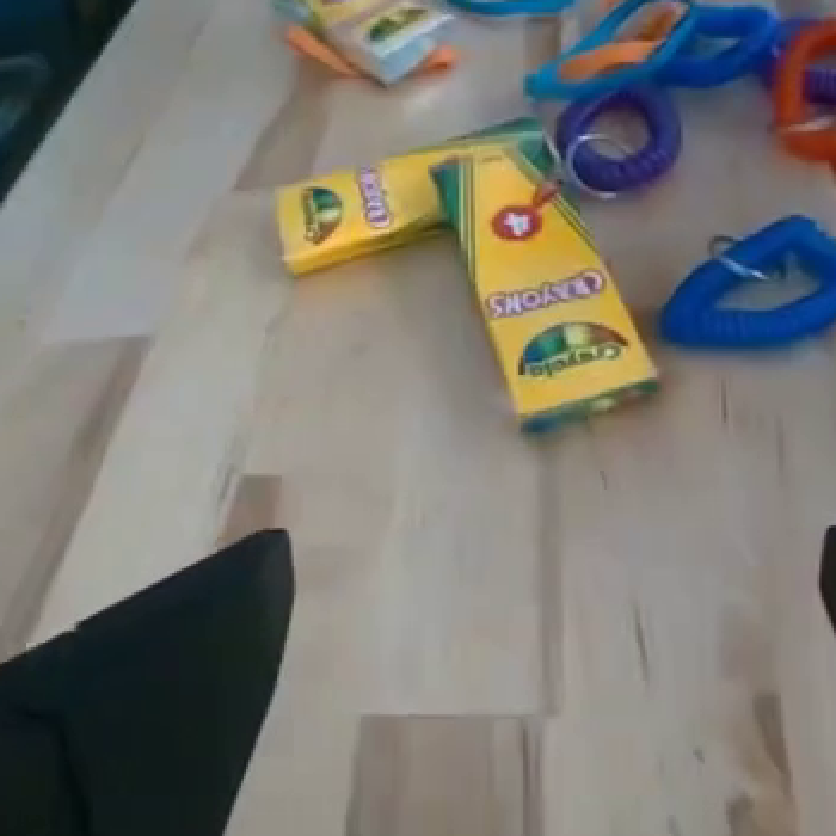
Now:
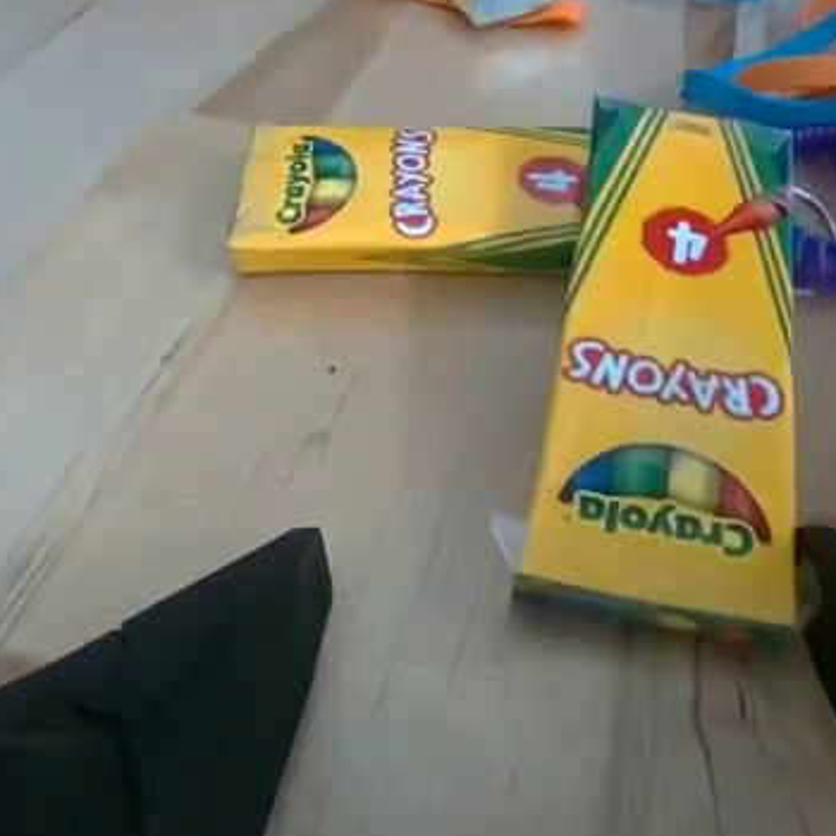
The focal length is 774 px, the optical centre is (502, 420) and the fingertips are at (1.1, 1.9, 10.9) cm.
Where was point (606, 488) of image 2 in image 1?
[538, 358]
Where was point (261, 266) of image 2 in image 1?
[304, 268]
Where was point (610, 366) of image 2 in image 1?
[511, 302]
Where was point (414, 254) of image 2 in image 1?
[387, 237]
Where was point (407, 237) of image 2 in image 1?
[379, 229]
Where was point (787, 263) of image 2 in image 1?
[577, 205]
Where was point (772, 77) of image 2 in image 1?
[577, 68]
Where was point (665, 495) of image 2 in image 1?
[568, 348]
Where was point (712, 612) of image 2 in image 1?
[618, 387]
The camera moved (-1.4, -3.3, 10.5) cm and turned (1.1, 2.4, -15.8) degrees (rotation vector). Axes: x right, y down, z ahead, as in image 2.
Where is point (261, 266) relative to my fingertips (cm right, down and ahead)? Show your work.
Match in image 1: (304, 268)
Lens distortion: small
Corrected for the turn = (304, 268) rotated by (-1.1, -2.4, 15.8) degrees = (318, 229)
Parallax in x = 318 - 261 = 57 px
Pixels from centre = 318 - 502 = -184 px
Depth = (focal length · move right - pixels from centre · move ahead) / parallax = (774 · (-1.4) - (-184) · 10.5) / 57 = (-1083.6 - (-1932)) / 57 = 848.4 / 57 = 14.9 cm
Right of the camera = (x - centre x) · depth / focal length = (261 - 502) · 14.9 / 774 = -4.6 cm
Down from the camera = (y - centre y) · depth / focal length = (266 - 420) · 14.9 / 774 = -3.0 cm
From the fingertips = (right, down, depth) - fingertips = (-4.6, -3.0, 14.9) - (1.1, 1.9, 10.9) = (-5.7, -4.9, 4.0) cm
Between the fingers? no
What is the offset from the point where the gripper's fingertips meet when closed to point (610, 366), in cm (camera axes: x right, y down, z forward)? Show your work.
Match in image 1: (511, 302)
Lens distortion: small
Corrected for the turn = (511, 302) rotated by (-1.1, -2.4, 15.8) degrees = (509, 319)
Parallax in x = 509 - 610 = -101 px
Pixels from centre = 509 - 502 = 7 px
Depth = (focal length · move right - pixels from centre · move ahead) / parallax = (774 · (-1.4) - 7 · 10.5) / (-101) = (-1083.6 - 73.5) / (-101) = -1157.1 / (-101) = 11.5 cm
Right of the camera = (x - centre x) · depth / focal length = (610 - 502) · 11.5 / 774 = 1.6 cm
Down from the camera = (y - centre y) · depth / focal length = (366 - 420) · 11.5 / 774 = -0.8 cm
From the fingertips = (right, down, depth) - fingertips = (1.6, -0.8, 11.5) - (1.1, 1.9, 10.9) = (0.5, -2.7, 0.6) cm
Between the fingers? no
